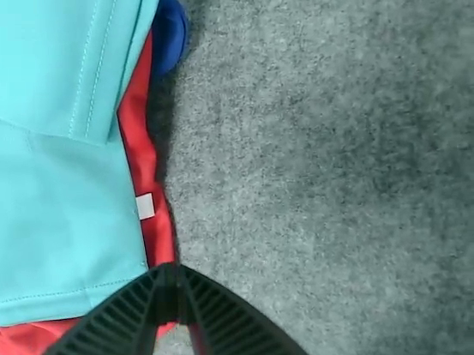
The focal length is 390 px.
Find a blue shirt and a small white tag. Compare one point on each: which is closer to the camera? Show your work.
Blue shirt: at (170, 30), depth ~ 19.4 cm
Small white tag: at (144, 206), depth ~ 21.5 cm
Compare the depths: 19.4 < 21.5
Closer: blue shirt
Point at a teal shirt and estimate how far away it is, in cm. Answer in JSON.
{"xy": [21, 171], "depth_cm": 18.6}
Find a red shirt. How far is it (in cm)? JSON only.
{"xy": [144, 153], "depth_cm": 20.6}
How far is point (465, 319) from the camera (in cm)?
19.3
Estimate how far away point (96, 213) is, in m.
0.200
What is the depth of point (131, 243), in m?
0.210
